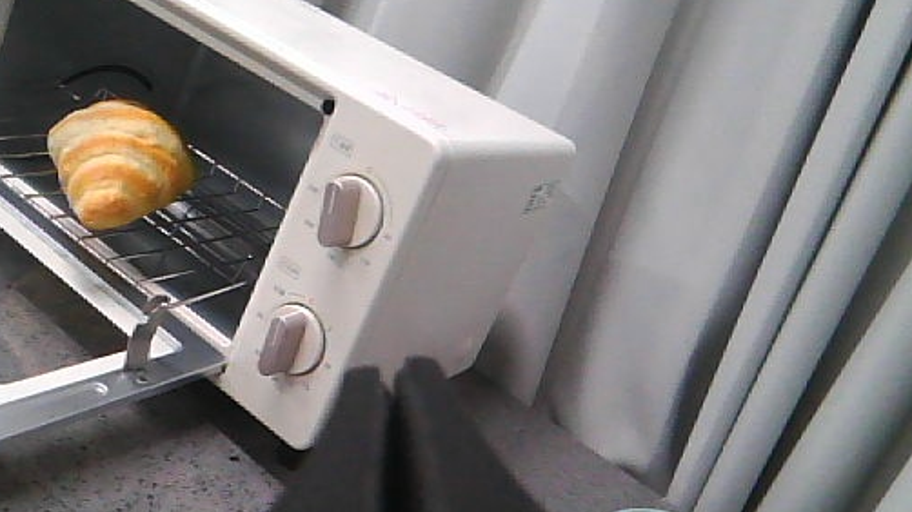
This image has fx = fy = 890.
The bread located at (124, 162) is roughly 3 inches across.
